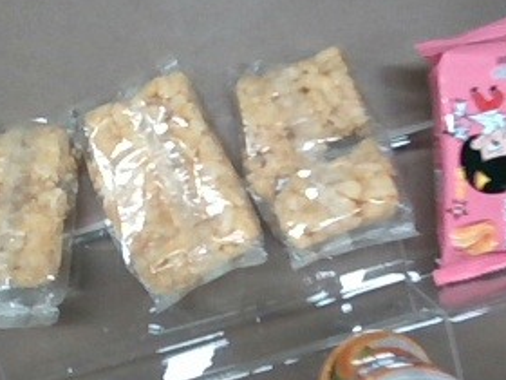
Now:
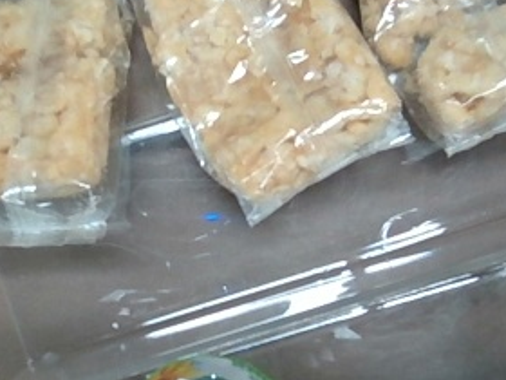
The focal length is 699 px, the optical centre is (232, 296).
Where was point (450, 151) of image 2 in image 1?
[295, 266]
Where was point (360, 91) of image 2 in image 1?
[230, 225]
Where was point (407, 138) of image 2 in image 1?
[262, 258]
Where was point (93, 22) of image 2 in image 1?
[50, 164]
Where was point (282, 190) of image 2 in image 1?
[180, 288]
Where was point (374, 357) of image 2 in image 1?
out of view
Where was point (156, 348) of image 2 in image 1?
out of view
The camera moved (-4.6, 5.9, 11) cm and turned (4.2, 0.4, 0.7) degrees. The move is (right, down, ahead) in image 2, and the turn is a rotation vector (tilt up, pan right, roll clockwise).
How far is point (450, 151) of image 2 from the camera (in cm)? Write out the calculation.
Match in image 1: (295, 266)
Lens distortion: small
Without the rotation = (295, 266) rotated by (-4.2, -0.4, -0.7) degrees = (290, 317)
Parallax in y = 317 - 151 = 166 px
Pixels from centre = 317 - 296 = 21 px
Depth = (focal length × move down - pixels from centre × move ahead) / parallax = (699 × 5.9 - 21 × 11) / 166 = (4124.1 - 231) / 166 = 3893.1 / 166 = 23.5 cm
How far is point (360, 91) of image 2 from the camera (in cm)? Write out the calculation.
Match in image 1: (230, 225)
Lens distortion: small
Without the rotation = (230, 225) rotated by (-4.2, -0.4, -0.7) degrees = (225, 277)
Parallax in y = 277 - 91 = 186 px
Pixels from centre = 277 - 296 = -19 px
Depth = (focal length × move down - pixels from centre × move ahead) / parallax = (699 × 5.9 - (-19) × 11) / 186 = (4124.1 - (-209)) / 186 = 4333.1 / 186 = 23.3 cm
